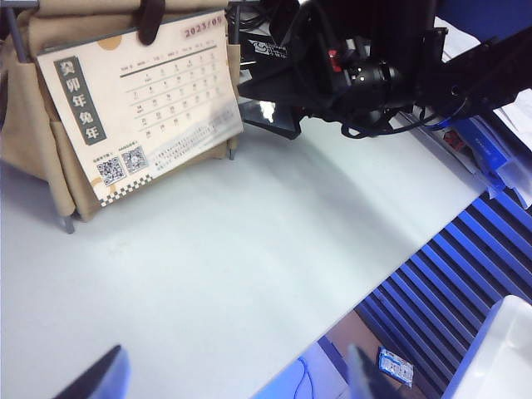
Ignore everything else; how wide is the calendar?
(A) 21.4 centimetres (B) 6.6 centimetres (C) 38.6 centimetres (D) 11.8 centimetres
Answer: D
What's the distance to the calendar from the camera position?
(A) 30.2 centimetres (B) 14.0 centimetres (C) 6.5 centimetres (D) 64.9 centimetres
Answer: A
